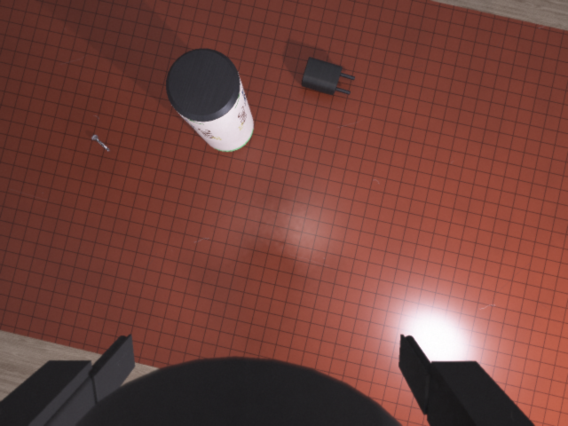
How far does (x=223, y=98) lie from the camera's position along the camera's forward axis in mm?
268

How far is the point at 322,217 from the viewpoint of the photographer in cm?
38.5

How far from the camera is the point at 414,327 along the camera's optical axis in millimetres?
380

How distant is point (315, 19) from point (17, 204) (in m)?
0.446

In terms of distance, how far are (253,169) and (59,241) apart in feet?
0.856

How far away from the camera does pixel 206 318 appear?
38.2 centimetres

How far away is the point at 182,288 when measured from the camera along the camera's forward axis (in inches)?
15.10

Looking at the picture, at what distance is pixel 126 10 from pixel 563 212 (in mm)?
610

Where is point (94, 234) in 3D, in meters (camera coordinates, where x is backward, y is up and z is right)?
(-0.386, -0.027, -0.238)

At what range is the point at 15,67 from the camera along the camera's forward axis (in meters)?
0.394

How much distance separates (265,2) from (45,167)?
35.1cm

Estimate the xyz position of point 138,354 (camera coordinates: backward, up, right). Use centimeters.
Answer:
(-38.1, -17.6, -18.0)

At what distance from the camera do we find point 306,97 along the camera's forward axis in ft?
1.282

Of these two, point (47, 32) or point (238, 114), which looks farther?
point (47, 32)

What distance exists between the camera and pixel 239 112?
0.966 feet

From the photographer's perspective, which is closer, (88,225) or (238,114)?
(238,114)
